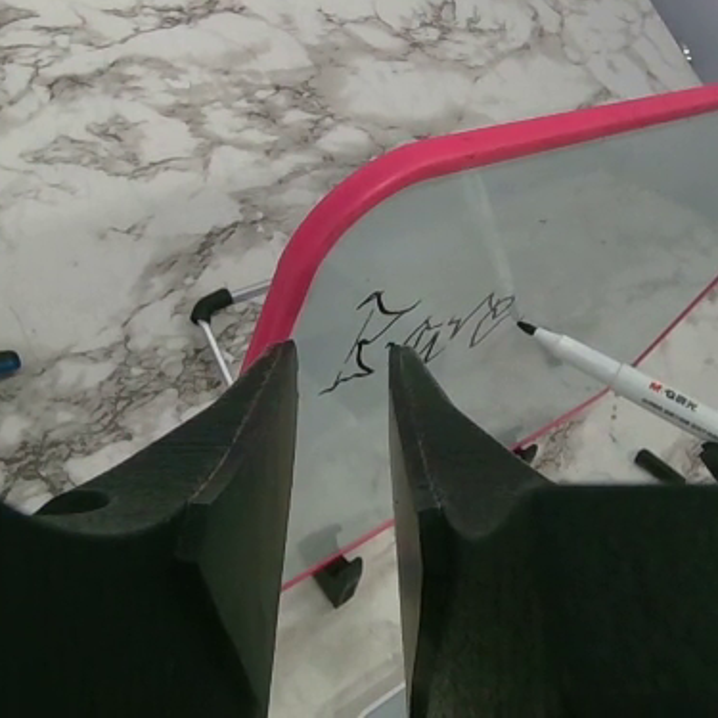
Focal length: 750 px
Input: Fingertips to the whiteboard at pixel x=592, y=238: how far? A rough figure will do.
Output: The fingertips are 113 millimeters from the whiteboard at pixel x=592, y=238.
Input: What's the left-right separation from the fingertips to the marker at pixel x=695, y=416? A rough figure will do.
Output: Just about 105 millimeters right.
Input: Is the gripper going to be short of the marker at pixel x=695, y=416 even after moving 10 millimeters in the direction it points?
Output: yes
